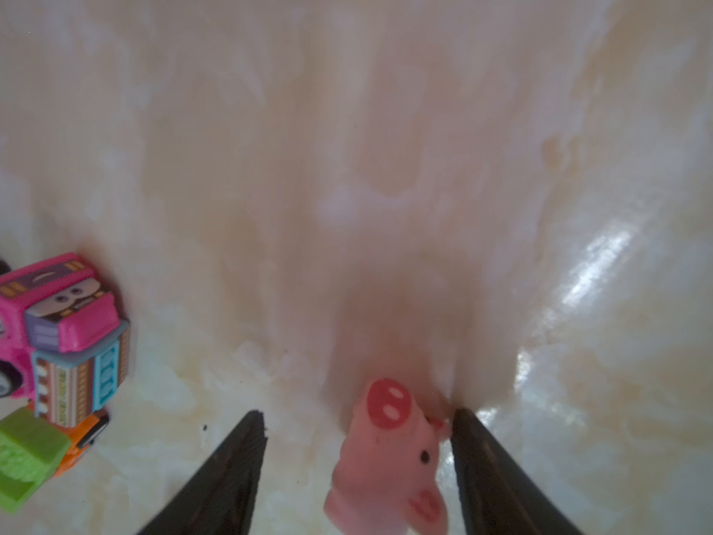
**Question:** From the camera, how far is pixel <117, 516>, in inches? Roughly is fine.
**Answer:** From the lens, pixel <117, 516> is about 7 inches away.

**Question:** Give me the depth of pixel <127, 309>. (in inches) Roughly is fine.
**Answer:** The depth of pixel <127, 309> is 5 inches.

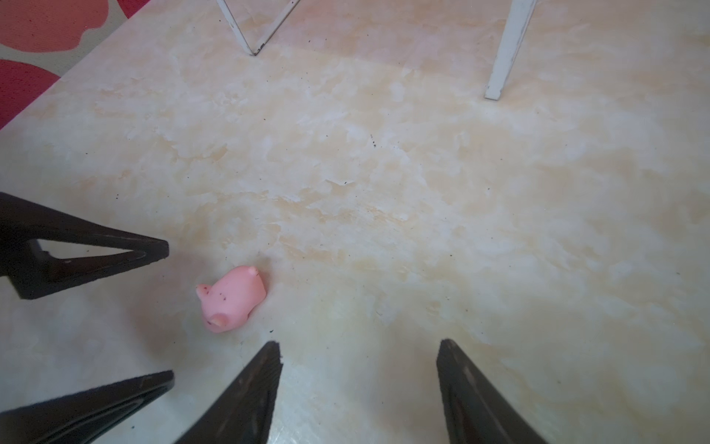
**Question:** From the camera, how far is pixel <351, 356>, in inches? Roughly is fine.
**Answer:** From the lens, pixel <351, 356> is about 6 inches away.

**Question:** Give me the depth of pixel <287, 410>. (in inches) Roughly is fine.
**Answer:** The depth of pixel <287, 410> is 6 inches.

